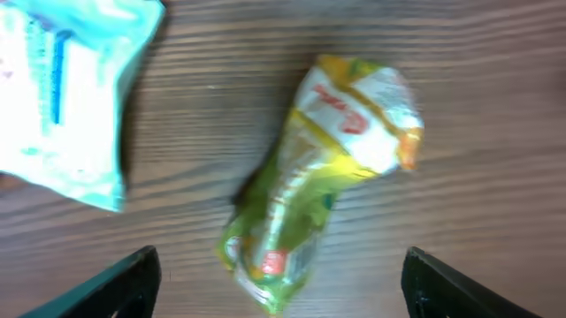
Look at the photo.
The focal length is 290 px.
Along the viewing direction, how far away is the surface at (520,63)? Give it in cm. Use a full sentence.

From the viewpoint of this photo, the surface at (520,63) is 14.7 cm away.

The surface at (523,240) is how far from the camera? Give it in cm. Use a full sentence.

The z-distance from the camera to the surface at (523,240) is 19.1 cm.

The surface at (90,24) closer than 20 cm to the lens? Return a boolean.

true

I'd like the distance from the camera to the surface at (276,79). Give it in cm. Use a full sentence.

The estimated depth of the surface at (276,79) from the camera is 15.7 cm.

